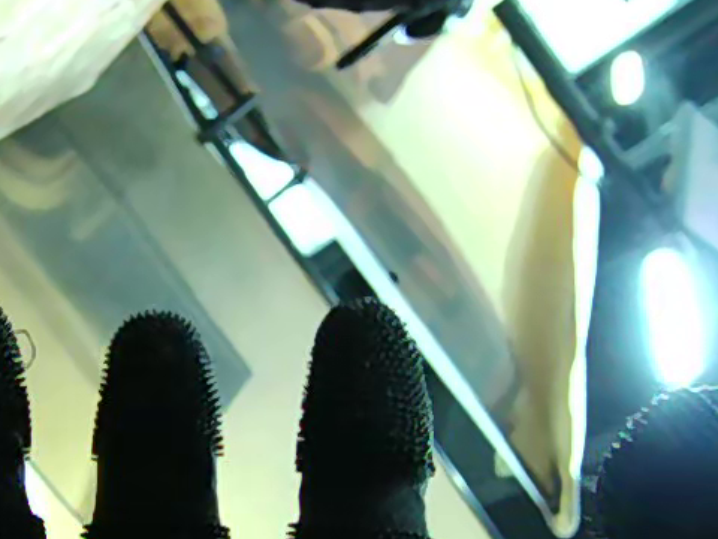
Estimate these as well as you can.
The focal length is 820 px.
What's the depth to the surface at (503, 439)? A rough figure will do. 167 cm
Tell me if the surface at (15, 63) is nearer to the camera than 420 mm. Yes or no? No
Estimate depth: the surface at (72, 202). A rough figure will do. 89 cm
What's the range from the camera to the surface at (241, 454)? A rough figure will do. 96 cm
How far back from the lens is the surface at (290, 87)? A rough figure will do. 170 cm
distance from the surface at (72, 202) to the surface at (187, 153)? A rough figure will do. 22 cm
